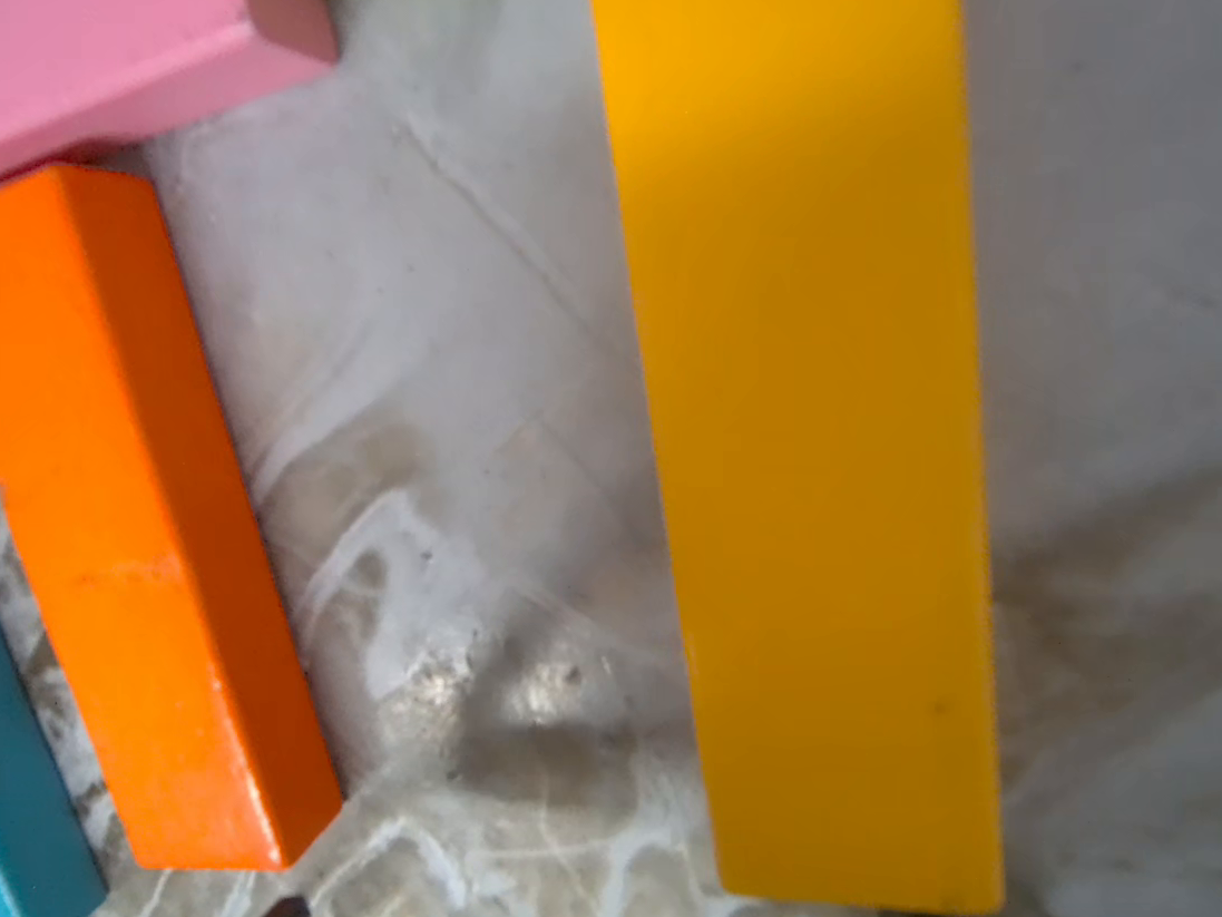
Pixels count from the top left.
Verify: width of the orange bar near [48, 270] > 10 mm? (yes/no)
yes
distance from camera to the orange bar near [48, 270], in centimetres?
9.1 cm
